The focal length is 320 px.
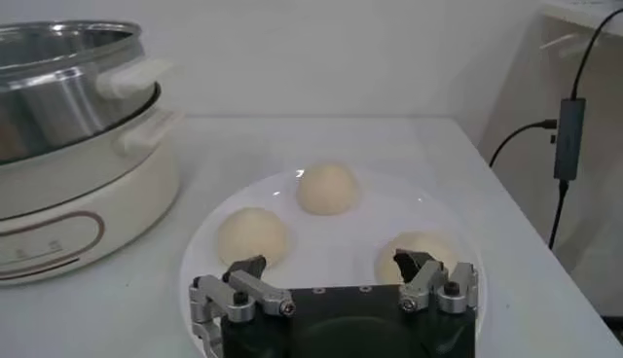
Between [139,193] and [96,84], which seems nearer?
[96,84]

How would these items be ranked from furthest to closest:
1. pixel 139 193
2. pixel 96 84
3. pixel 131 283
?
pixel 139 193 → pixel 131 283 → pixel 96 84

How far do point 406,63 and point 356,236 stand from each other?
1.306ft

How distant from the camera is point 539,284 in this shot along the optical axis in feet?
1.103

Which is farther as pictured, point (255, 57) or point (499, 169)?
point (499, 169)

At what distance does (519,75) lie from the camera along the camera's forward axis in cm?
61.9

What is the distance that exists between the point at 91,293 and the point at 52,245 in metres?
0.065

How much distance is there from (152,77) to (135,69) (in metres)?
0.017

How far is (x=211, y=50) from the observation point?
2.070 ft

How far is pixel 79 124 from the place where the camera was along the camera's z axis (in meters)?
0.309

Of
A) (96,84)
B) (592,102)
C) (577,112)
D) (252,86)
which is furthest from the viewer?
(252,86)

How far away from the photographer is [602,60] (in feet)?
1.583

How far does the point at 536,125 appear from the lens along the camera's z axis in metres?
0.504

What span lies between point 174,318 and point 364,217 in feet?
0.819

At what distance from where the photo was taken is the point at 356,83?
0.654 meters

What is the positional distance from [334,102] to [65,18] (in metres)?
0.546

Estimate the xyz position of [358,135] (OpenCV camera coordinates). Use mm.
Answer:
(88, -97, 630)

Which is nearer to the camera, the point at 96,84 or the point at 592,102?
the point at 96,84

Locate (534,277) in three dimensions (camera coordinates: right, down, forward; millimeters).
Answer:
(239, 100, 344)

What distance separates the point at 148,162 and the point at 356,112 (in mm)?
439

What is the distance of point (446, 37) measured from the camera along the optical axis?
0.590 m

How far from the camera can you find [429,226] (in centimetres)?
40.4

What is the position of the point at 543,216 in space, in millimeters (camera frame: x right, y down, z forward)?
(496, 68, 685)
